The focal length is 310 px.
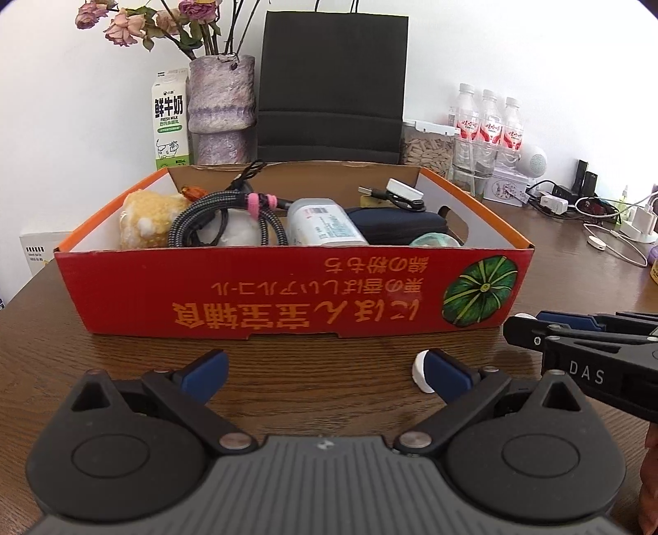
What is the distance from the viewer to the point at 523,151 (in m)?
0.56

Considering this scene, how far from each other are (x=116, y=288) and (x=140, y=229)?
0.169 ft

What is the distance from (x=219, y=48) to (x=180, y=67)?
0.17 meters

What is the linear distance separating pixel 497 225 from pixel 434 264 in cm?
9.5

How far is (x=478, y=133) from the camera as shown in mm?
551

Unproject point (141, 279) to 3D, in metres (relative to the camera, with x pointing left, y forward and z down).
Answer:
(0.110, 0.159, 0.002)

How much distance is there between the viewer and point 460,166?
50.6 centimetres

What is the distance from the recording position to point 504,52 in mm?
477

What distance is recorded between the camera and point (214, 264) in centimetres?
15.9

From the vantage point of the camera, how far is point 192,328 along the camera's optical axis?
0.607 feet

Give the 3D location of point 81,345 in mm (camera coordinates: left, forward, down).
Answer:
(187, 174, 53)

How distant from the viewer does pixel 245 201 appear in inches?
9.23

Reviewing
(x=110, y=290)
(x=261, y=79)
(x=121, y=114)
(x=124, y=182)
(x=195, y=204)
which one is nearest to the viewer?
(x=110, y=290)

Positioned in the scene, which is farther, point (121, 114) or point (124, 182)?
point (124, 182)

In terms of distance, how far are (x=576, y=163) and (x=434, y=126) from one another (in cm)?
51.6

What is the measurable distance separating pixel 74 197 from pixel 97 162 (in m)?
0.15

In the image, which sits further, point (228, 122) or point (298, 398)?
point (228, 122)

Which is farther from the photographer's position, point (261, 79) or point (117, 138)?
point (117, 138)

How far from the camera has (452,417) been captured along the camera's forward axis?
0.218 ft

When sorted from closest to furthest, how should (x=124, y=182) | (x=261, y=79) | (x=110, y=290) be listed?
(x=110, y=290) < (x=261, y=79) < (x=124, y=182)

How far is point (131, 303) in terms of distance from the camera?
16.9 cm

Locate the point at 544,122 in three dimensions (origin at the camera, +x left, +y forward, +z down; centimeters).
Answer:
(-54.8, 55.7, -38.5)

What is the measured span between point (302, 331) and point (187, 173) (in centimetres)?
27.2
